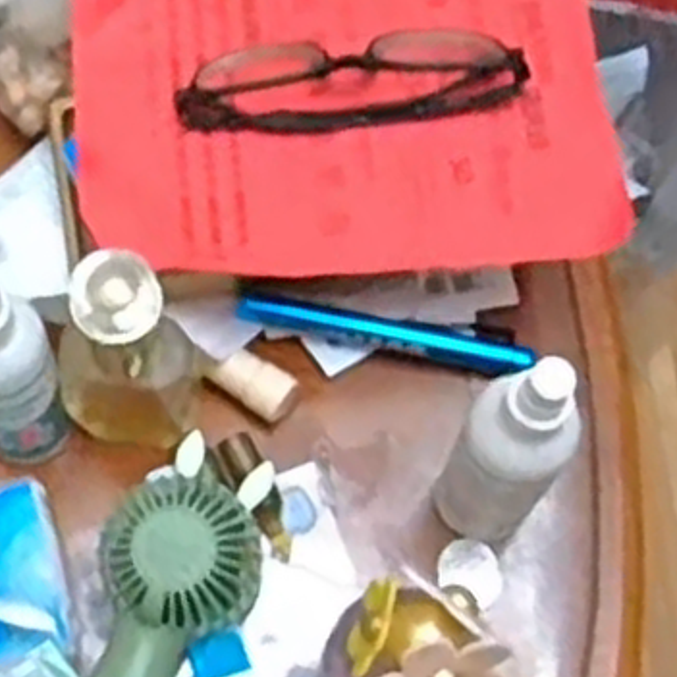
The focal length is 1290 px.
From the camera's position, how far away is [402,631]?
443 millimetres

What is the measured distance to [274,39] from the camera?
0.548m

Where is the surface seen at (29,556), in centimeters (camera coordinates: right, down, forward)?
(-12.2, 8.6, 49.6)

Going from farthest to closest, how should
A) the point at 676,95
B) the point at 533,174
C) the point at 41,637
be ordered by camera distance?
the point at 676,95
the point at 533,174
the point at 41,637

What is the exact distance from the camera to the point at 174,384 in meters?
0.494

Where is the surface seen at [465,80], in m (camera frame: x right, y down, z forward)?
(0.047, -0.099, 0.531)

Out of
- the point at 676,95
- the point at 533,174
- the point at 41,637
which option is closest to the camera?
the point at 41,637

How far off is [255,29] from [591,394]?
0.674ft

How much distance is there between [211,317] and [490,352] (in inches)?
4.58

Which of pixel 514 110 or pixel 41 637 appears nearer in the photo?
pixel 41 637

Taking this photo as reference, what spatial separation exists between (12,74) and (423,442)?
0.238 m

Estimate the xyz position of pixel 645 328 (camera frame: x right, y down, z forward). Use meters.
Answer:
(0.314, -0.006, 1.420)

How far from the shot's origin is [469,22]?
555 mm

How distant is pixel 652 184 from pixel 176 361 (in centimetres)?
88.0

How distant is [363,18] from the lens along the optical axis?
0.553m

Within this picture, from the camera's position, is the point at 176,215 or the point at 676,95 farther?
the point at 676,95

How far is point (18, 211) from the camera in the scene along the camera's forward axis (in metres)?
0.552

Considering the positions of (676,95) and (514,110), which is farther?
(676,95)

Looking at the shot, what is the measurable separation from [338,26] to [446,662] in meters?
0.265

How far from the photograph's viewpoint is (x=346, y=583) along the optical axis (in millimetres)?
523

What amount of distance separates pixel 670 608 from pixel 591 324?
0.753 m

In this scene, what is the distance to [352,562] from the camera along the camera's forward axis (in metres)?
0.528

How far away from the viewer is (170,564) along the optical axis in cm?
46.8
